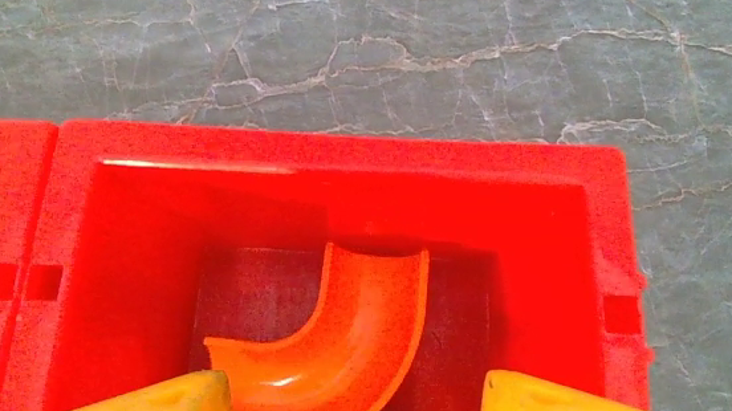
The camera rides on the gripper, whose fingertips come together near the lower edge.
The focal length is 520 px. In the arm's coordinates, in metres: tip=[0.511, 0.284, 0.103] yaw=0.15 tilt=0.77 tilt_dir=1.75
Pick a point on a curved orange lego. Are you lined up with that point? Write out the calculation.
Curved orange lego: at (310, 387)
Spot straight below the gripper: (363, 387)
Error right in the image ≈ -0.015 m
Error up in the image ≈ -0.001 m
Image right, in the arm's axes = (cos(yaw), sin(yaw)) = (cos(0.15), sin(0.15)) = (0.989, 0.149)
Image up, in the arm's axes = (-sin(yaw), cos(yaw)) = (-0.149, 0.989)
Move = error right * image right + error up * image up = -0.015 * (0.989, 0.149) + (-0.001) * (-0.149, 0.989) = (-0.015, -0.003) m
Target = tip + move = (0.511, 0.284) + (-0.015, -0.003) = (0.496, 0.281) m
Distance to move = sqrt((-0.015)^2 + (-0.003)^2) = 0.015 m
Lined up (within 0.02 m)? 0.015 < 0.02, so yes
